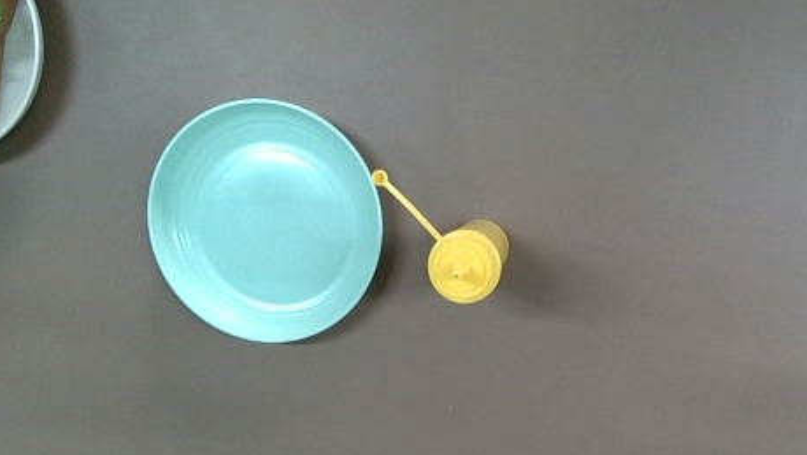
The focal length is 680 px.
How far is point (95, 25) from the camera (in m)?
0.56
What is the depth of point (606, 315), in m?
0.58
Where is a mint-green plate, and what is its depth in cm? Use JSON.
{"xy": [264, 202], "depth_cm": 57.2}
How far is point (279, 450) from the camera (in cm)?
62.2
